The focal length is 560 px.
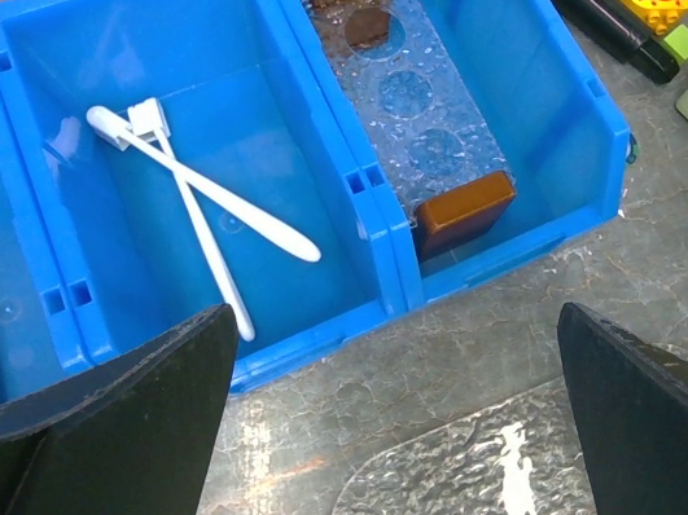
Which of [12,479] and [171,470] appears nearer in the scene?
[12,479]

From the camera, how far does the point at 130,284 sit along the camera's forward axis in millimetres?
336

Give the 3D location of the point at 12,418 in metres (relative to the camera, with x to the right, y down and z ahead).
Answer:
(-0.045, 0.022, 0.082)

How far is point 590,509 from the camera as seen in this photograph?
1.150 ft

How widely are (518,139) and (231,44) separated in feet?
0.705

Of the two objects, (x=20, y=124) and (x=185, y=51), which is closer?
(x=20, y=124)

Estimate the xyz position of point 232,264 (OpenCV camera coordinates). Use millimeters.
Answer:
(-74, 5, 391)

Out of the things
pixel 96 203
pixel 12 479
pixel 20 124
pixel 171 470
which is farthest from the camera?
pixel 96 203

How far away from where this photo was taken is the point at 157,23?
1.165ft

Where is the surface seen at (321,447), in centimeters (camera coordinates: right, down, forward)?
(-1.3, 12.1, 36.3)

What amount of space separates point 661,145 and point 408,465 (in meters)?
0.311

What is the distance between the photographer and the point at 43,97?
0.331m

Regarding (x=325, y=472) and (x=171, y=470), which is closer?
(x=171, y=470)

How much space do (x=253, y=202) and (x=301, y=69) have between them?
121mm

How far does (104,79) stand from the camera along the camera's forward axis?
14.99 inches

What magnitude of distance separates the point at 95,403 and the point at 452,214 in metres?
0.256

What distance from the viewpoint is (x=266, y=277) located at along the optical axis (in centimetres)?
38.8

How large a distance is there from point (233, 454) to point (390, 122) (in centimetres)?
23.1

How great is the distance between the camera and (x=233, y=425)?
1.207 ft

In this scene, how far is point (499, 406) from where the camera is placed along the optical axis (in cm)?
36.8

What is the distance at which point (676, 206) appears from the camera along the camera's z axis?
40.4cm

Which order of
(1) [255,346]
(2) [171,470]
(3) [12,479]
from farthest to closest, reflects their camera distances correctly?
(1) [255,346]
(2) [171,470]
(3) [12,479]

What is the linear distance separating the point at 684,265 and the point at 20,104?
43.6cm
